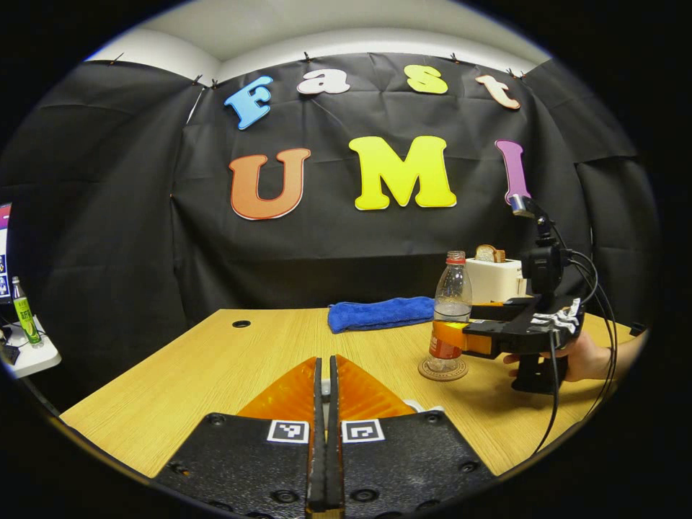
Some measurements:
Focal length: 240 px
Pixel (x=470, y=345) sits 23 centimeters from the camera.
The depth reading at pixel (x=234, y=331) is 48 centimeters.
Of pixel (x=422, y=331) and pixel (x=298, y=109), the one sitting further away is pixel (x=298, y=109).
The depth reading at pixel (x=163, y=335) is 52 centimeters.
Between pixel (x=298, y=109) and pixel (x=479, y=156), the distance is 70 centimeters.
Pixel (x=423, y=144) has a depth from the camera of 65 centimeters.
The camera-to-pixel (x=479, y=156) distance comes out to 64 centimeters.
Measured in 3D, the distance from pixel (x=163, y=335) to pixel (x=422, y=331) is 77 centimeters.
